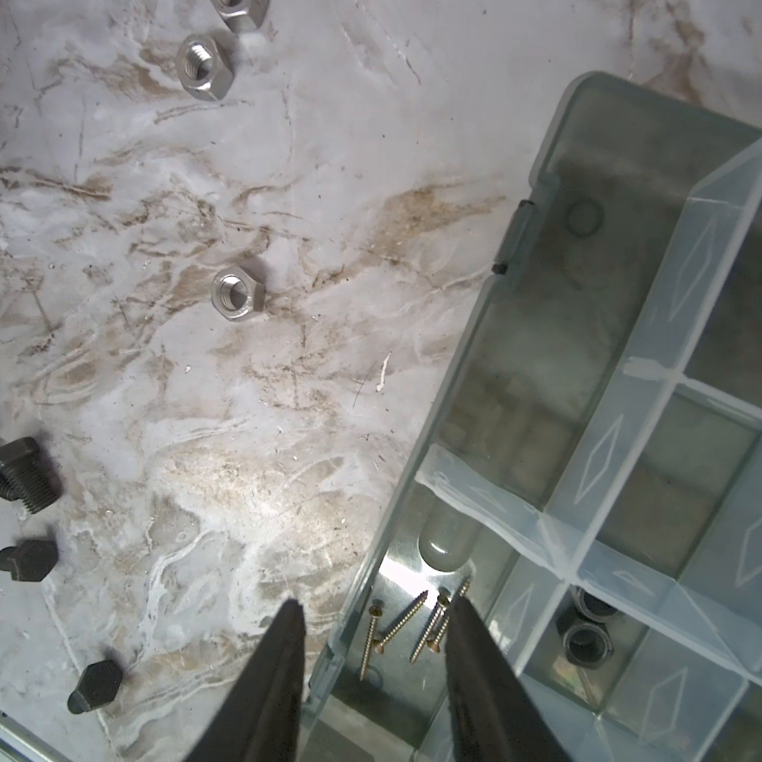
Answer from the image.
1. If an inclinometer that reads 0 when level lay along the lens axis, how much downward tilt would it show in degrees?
77
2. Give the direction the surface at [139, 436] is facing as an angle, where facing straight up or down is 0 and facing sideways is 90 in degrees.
0
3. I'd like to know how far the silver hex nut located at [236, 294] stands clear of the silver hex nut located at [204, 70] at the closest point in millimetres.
81
